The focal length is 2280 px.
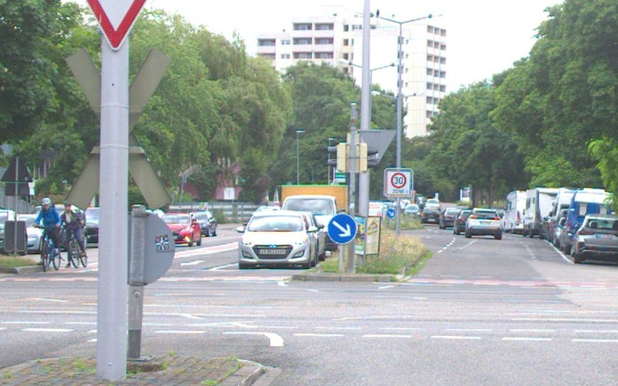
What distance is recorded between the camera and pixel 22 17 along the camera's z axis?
168 ft

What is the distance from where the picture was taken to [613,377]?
18.4 meters

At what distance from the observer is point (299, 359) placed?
20.2 m

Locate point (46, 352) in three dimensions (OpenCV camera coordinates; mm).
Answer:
(-2357, 1424, 20625)

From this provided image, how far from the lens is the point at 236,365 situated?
1895 centimetres

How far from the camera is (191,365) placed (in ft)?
62.1

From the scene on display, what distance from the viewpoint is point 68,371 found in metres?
17.9

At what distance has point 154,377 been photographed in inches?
696

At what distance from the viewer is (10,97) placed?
52537 millimetres

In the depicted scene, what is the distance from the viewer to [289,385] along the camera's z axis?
17.9 m
